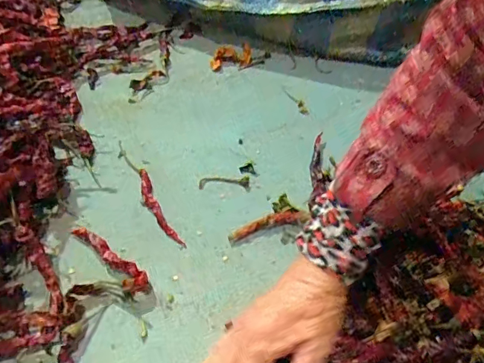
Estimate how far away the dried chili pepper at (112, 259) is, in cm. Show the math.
Edge pixels: (84, 227), (146, 293)
Physical span ~ 7.8 cm
Span in pixels = sqrt((146 - 84)**2 + (293 - 227)**2) = 91 px
Focal length ~ 470 px
Depth = focal length * physical span / span in pixels = 470 * 7.8 / 91 = 40.3 cm
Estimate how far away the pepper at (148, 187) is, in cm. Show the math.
Edge pixels: (119, 140), (172, 240)
Physical span ~ 10.9 cm
Span in pixels = sqrt((172 - 119)**2 + (240 - 140)**2) = 113 px
Depth = focal length * physical span / span in pixels = 470 * 10.9 / 113 = 45.3 cm
